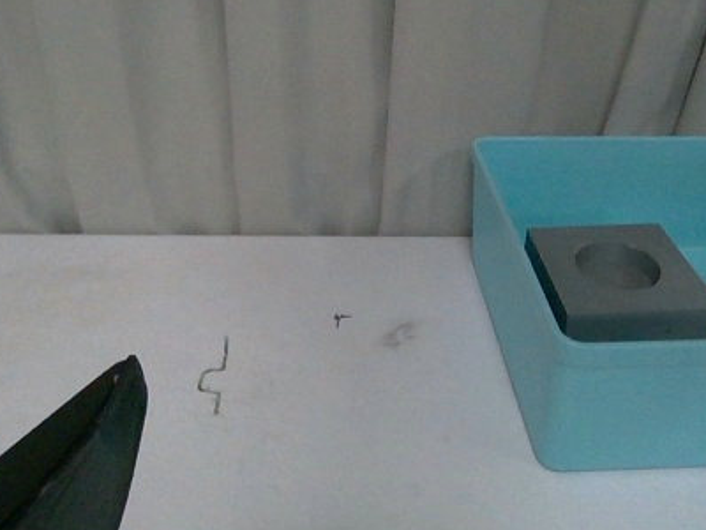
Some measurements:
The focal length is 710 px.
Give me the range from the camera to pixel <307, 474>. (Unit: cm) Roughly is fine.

40cm

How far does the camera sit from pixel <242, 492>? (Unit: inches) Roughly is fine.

15in

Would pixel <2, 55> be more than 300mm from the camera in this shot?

yes

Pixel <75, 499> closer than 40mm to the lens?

no

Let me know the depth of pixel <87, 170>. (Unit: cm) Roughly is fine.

54cm

